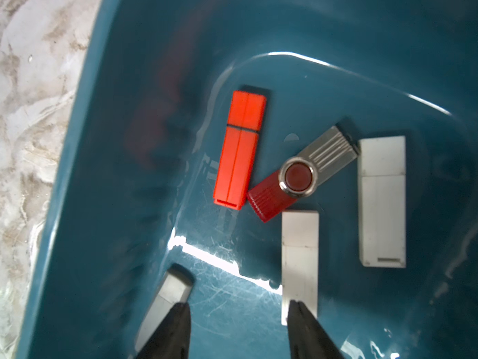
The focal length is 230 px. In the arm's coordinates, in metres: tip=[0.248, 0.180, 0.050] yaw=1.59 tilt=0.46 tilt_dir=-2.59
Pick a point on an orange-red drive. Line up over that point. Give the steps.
Orange-red drive: at (248, 103)
Spot straight below the gripper: (257, 276)
Error right in the picture ~ -0.003 m
Error up in the picture ~ 0.085 m
Picture right, in the arm's axes = (cos(yaw), sin(yaw)) = (cos(1.59), sin(1.59)) = (-0.019, 1.000)
Picture up, in the arm's axes = (-sin(yaw), cos(yaw)) = (-1.000, -0.019)
Move = error right * picture right + error up * picture up = -0.003 * (-0.019, 1.000) + 0.085 * (-1.000, -0.019) = (-0.085, -0.005) m
Goal = tip + move = (0.248, 0.180) + (-0.085, -0.005) = (0.163, 0.175) m
Length of the move = sqrt((-0.085)**2 + (-0.005)**2) = 0.085 m
Lined up to begin with (within 0.02 m)? 0.085 >= 0.02, so no
